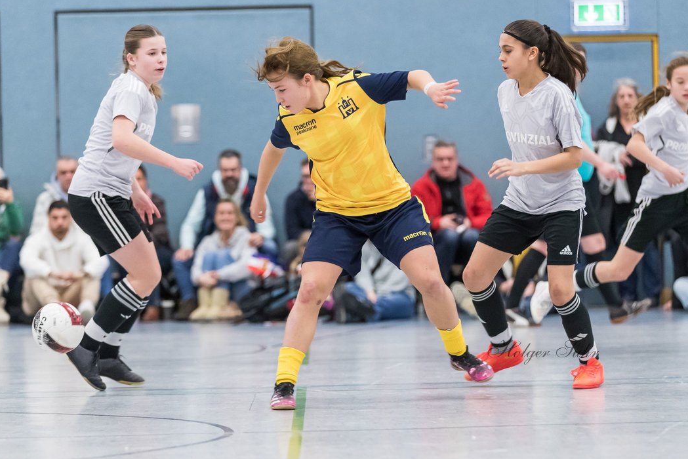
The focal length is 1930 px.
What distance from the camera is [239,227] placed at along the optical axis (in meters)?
18.9

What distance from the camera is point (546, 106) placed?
910 centimetres

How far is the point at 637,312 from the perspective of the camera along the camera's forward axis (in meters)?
15.8

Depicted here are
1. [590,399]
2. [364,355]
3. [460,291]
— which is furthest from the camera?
[460,291]

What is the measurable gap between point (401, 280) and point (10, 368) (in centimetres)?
654

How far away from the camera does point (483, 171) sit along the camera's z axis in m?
19.9

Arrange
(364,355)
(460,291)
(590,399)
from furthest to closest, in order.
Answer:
(460,291) > (364,355) > (590,399)

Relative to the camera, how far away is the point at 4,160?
2025cm

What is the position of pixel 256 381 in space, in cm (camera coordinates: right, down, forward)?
(-47, 81, 1032)

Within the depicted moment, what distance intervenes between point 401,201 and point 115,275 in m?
10.4

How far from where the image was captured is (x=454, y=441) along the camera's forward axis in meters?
6.95

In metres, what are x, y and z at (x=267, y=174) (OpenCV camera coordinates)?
(-0.37, -0.26, 9.34)

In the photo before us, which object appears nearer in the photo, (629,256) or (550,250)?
(550,250)

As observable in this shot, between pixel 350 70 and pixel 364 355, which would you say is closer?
pixel 350 70

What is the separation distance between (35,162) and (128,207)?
1083cm

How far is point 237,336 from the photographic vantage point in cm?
1548

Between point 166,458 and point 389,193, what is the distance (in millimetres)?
2558

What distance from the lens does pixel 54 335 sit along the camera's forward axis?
9263 millimetres

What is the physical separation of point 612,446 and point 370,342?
24.3ft

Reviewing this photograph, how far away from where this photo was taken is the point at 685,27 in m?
19.9

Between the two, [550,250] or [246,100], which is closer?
[550,250]

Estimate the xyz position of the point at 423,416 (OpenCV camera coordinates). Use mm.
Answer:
(327, 770, 7983)

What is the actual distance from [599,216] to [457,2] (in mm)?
2698
